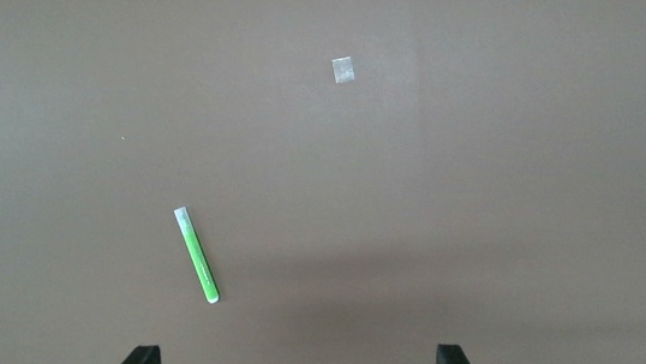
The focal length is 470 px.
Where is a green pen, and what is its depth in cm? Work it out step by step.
Location: (183, 216)
Endpoints: (179, 208), (214, 302)
Apparent size = sqrt((214 - 179)**2 + (302 - 208)**2) = 100 px
Real size ~ 13.3 cm
Distance from the camera = focal length * real size / apparent size = 470 * 13.3 / 100 = 62.5 cm
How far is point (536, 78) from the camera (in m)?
0.56
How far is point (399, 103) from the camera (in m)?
0.58
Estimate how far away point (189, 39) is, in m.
0.60
